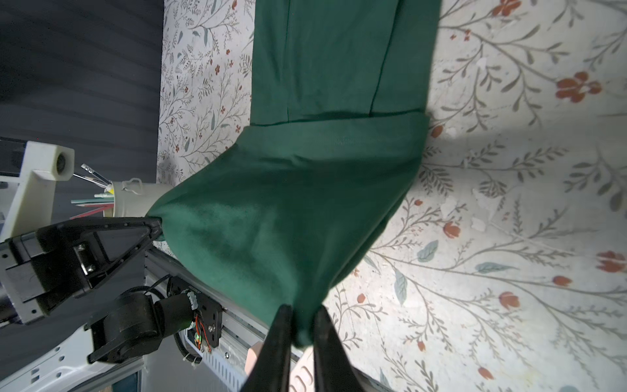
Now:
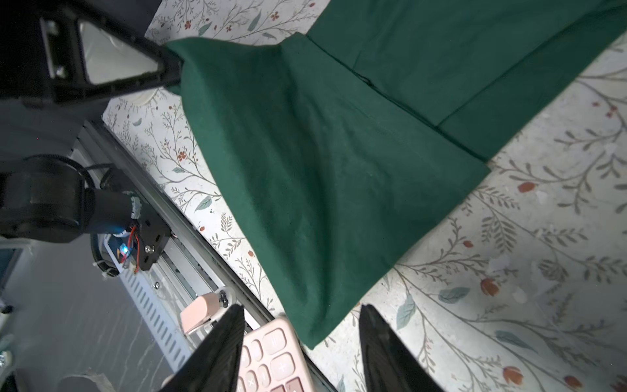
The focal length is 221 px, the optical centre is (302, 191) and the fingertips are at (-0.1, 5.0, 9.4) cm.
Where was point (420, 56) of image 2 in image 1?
[326, 81]
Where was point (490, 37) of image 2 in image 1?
[359, 36]
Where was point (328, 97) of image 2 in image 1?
[279, 148]
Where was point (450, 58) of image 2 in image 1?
[344, 68]
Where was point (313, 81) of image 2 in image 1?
[265, 147]
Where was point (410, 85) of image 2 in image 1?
[333, 102]
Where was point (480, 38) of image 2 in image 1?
[354, 41]
